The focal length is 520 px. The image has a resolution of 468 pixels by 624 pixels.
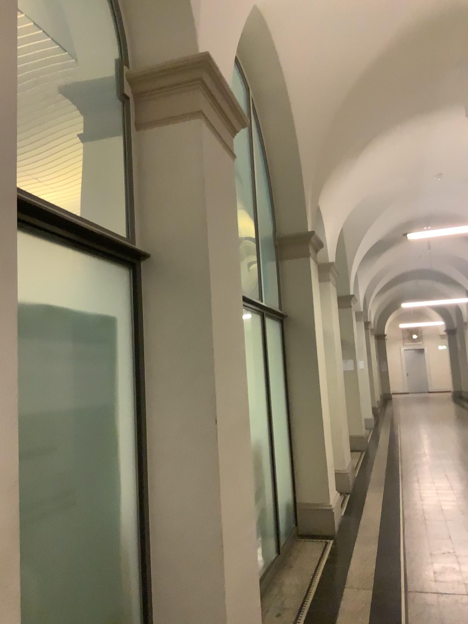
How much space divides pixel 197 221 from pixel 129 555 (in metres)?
1.45

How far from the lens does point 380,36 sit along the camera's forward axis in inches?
191

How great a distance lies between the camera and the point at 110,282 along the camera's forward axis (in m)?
2.19

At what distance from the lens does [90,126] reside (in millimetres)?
2127

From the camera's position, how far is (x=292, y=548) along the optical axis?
469cm

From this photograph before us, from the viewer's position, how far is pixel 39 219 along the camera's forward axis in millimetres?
1675

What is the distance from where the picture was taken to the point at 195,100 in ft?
8.05

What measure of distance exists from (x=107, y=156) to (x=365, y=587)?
11.2 ft

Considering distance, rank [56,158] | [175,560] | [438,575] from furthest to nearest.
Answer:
[438,575] > [175,560] > [56,158]

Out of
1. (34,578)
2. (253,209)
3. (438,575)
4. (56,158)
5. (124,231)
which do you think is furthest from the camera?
(253,209)

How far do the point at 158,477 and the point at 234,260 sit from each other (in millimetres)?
1038

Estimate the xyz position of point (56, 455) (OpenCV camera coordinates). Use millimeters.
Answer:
(-587, 500, 1731)

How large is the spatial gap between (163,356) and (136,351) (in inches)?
5.0

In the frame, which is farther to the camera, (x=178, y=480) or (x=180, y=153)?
(x=180, y=153)

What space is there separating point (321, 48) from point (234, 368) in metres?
3.52

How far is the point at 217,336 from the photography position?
2285 millimetres

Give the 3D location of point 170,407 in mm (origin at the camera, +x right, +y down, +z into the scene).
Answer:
(-274, 447, 2289)

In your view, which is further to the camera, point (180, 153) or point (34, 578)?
point (180, 153)

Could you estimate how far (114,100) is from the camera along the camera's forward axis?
2336 mm

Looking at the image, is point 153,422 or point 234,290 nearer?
point 153,422

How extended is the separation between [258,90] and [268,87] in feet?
0.32

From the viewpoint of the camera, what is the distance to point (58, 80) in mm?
1938

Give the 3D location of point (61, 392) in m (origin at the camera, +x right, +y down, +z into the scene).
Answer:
(-0.59, 0.30, 1.78)
